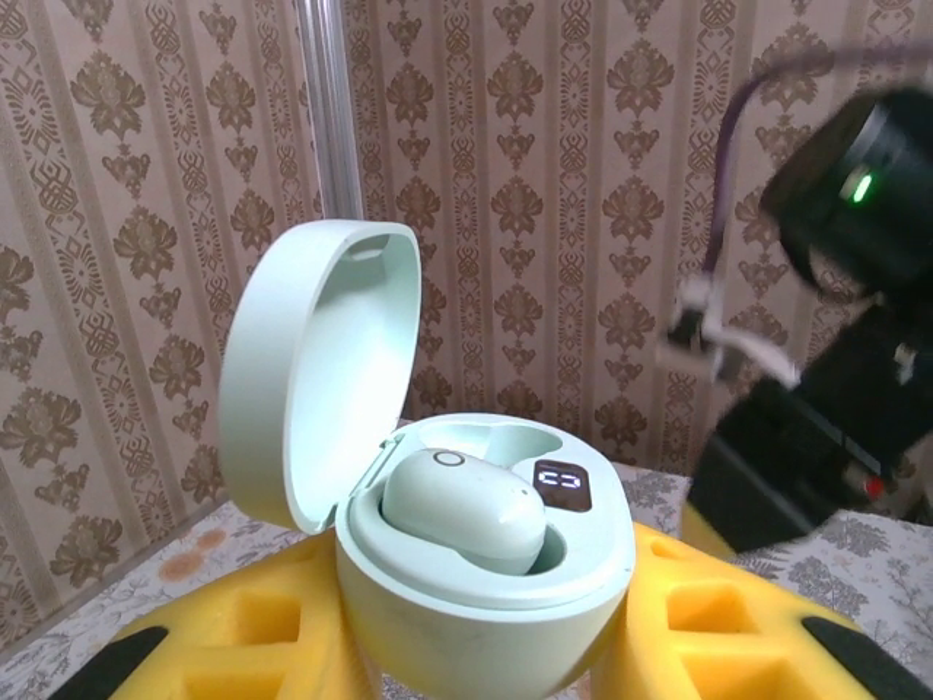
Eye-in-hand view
Which is nearest the camera out of the earbud and the lid? Return JSON. -> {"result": "earbud"}
